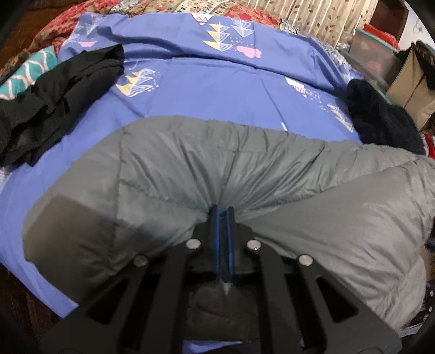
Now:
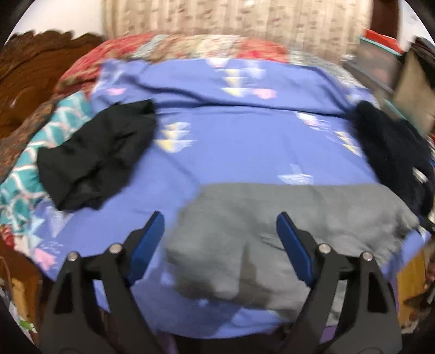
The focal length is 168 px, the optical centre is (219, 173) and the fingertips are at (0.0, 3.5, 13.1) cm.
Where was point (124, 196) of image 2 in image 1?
[61, 145]
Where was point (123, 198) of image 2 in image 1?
[59, 148]
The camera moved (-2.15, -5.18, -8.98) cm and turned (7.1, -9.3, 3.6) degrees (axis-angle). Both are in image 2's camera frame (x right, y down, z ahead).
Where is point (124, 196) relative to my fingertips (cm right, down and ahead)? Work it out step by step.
Same point in image 1: (61, 145)
Lens distortion: too large to triangulate
Depth ≈ 30.9 cm
Right of the camera ≈ -19.8 cm
Down from the camera ≈ 4.7 cm
From the fingertips = (right, down, depth) − fingertips = (-19.8, 4.7, 30.9) − (0.0, 3.5, 13.1) = (-19.8, 1.2, 17.8) cm
If I closed now, would that point be between the fingertips? no
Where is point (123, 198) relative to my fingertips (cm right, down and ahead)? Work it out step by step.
Same point in image 1: (59, 148)
Lens distortion: too large to triangulate
Depth ≈ 30.5 cm
Right of the camera ≈ -19.9 cm
Down from the camera ≈ 5.1 cm
From the fingertips = (right, down, depth) − fingertips = (-19.9, 5.1, 30.5) − (0.0, 3.5, 13.1) = (-19.9, 1.6, 17.4) cm
If I closed now, would that point be between the fingertips? no
